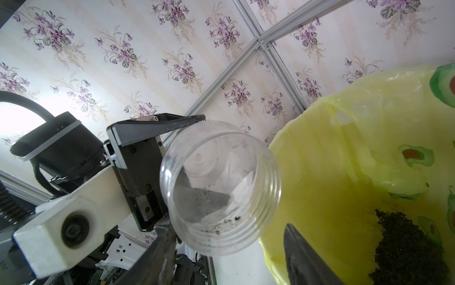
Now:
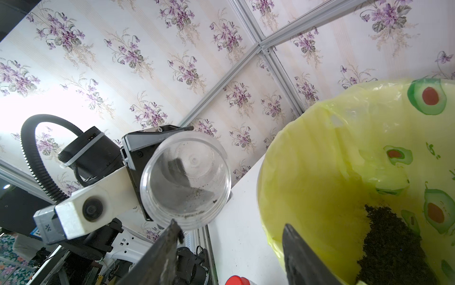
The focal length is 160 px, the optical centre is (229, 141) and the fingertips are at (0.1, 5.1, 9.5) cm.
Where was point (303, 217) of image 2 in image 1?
[306, 226]
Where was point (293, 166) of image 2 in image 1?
[295, 169]
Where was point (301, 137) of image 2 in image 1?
[304, 136]
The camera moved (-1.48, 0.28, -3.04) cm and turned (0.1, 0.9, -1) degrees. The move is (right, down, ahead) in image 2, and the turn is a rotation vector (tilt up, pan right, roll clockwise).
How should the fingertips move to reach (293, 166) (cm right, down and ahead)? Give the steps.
Same point in image 1: (295, 169)
Lens distortion: small
Without the rotation = (295, 169) rotated by (-0.1, -0.9, 1) degrees = (292, 170)
Parallax in y = 170 - 166 = 4 px, too small to triangulate
Depth: about 31.2 cm
Right of the camera: about 12.6 cm
Down from the camera: about 4.6 cm
Offset = (right, down, depth) - fingertips = (12.6, 4.6, 31.2) - (0.1, 5.1, 9.5) = (12.5, -0.5, 21.7) cm
Between the fingers? no
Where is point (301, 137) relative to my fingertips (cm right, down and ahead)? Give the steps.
Same point in image 1: (304, 136)
Lens distortion: small
Without the rotation = (304, 136) rotated by (-0.1, -0.9, 1) degrees = (301, 138)
Parallax in y = 138 - 137 = 1 px, too small to triangulate
Depth: about 31.3 cm
Right of the camera = (x - centre x) * depth / focal length = (301 - 229) * 31.3 / 160 = 14.1 cm
Down from the camera = (y - centre y) * depth / focal length = (137 - 141) * 31.3 / 160 = -0.8 cm
Offset = (right, down, depth) - fingertips = (14.1, -0.8, 31.3) - (0.1, 5.1, 9.5) = (14.0, -5.9, 21.8) cm
Between the fingers? no
